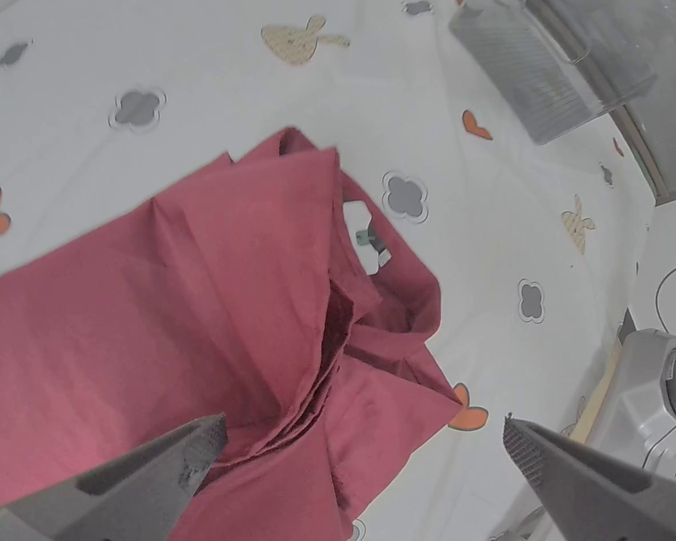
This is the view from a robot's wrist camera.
How far back from the lens is pixel (404, 163), in centimetres? Return JSON.

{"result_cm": 25}

Does the camera see pixel (464, 536) at a greater distance than pixel (339, 403)? Return JSON.

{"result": true}

Depth estimate for pixel (242, 131), please. Measure in centimetres. Return JSON.

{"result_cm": 21}

Kindly provide the distance between pixel (390, 133) and pixel (242, 131). Measure in centimetres. Return JSON.

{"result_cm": 13}

Would you say pixel (383, 344) or pixel (458, 173) is farther from the camera? Return JSON.

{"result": "pixel (458, 173)"}

